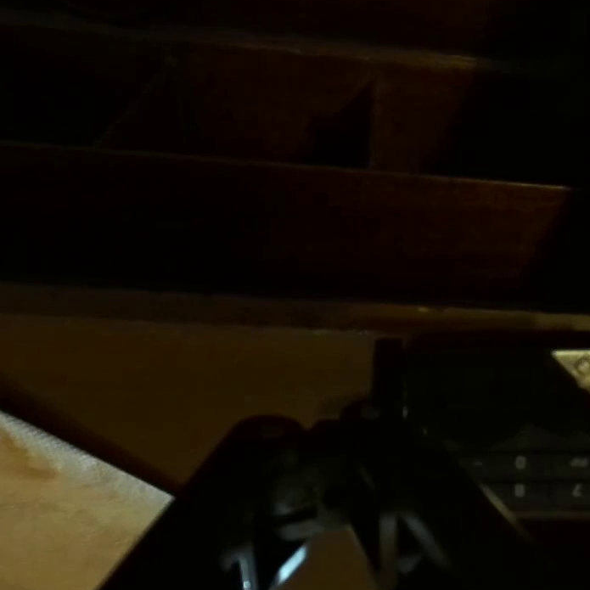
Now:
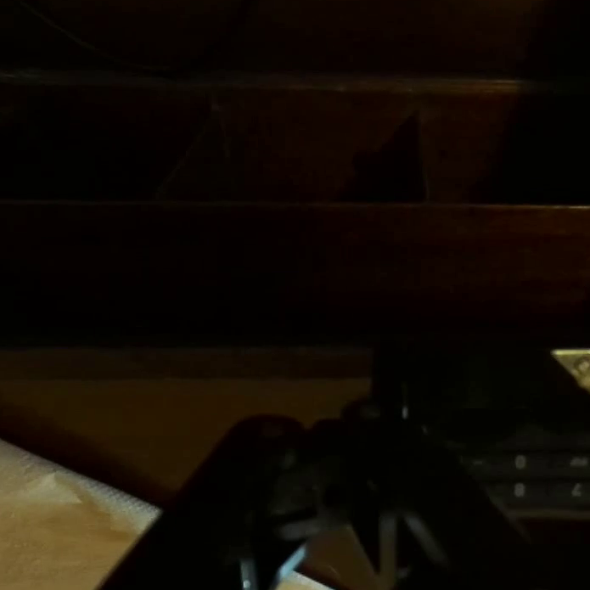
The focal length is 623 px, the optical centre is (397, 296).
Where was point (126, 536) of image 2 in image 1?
[44, 474]
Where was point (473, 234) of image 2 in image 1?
[413, 204]
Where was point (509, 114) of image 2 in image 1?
[465, 90]
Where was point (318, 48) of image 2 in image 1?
[277, 8]
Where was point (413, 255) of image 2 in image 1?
[355, 221]
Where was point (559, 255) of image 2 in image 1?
[497, 230]
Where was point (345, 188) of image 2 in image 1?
[299, 153]
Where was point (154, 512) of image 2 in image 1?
[74, 452]
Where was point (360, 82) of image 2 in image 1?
[318, 46]
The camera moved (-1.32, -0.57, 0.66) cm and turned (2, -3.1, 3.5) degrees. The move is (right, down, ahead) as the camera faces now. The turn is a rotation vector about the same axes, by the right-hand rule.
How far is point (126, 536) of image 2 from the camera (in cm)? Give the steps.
Match in image 1: (44, 474)
Lens distortion: small
Corrected for the turn = (44, 474) rotated by (-2, 3.1, -3.5) degrees = (95, 512)
Disparity in x = 95 - 126 = -31 px
Pixels from centre = 95 - 397 = -302 px
Depth = (focal length * move right - pixels from centre * move ahead) / disparity = (623 * (-1.32) - (-302) * 0.66) / (-31) = (-822.36 - (-199.32)) / (-31) = -623.04 / (-31) = 20.1 cm
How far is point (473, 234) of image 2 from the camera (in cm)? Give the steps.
Match in image 1: (413, 204)
Lens distortion: small
Corrected for the turn = (413, 204) rotated by (-2, 3.1, -3.5) degrees = (442, 224)
Disparity in x = 442 - 473 = -31 px
Pixels from centre = 442 - 397 = 45 px
Depth = (focal length * move right - pixels from centre * move ahead) / disparity = (623 * (-1.32) - 45 * 0.66) / (-31) = (-822.36 - 29.7) / (-31) = -852.06 / (-31) = 27.5 cm
